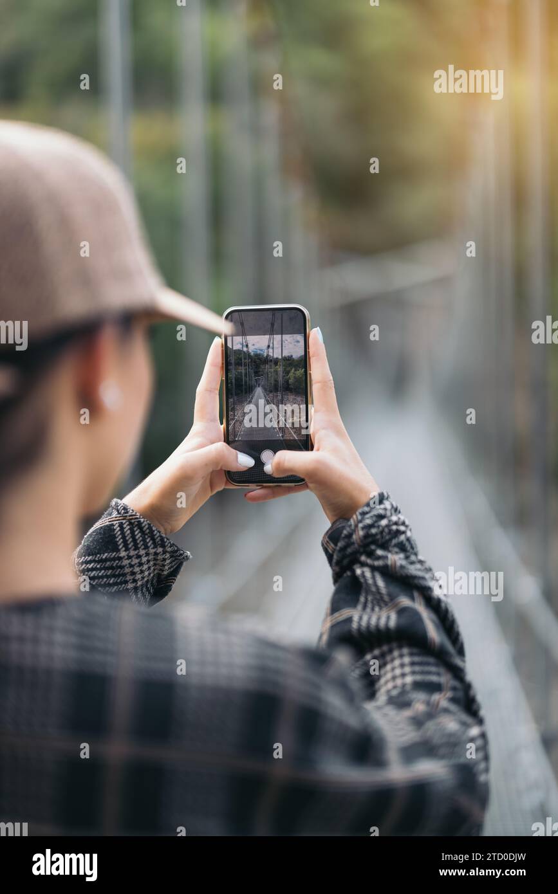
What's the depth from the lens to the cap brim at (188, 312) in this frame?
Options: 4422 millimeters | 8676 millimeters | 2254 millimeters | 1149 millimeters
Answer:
1149 millimeters
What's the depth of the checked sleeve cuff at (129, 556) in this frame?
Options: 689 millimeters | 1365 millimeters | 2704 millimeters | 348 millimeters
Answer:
1365 millimeters
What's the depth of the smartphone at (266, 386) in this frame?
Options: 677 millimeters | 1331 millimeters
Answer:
1331 millimeters
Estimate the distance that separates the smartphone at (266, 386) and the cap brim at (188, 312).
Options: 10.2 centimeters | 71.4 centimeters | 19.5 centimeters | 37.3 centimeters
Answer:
19.5 centimeters
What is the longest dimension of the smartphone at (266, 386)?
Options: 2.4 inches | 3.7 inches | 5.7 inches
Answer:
5.7 inches
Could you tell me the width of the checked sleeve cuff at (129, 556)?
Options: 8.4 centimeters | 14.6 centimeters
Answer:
8.4 centimeters
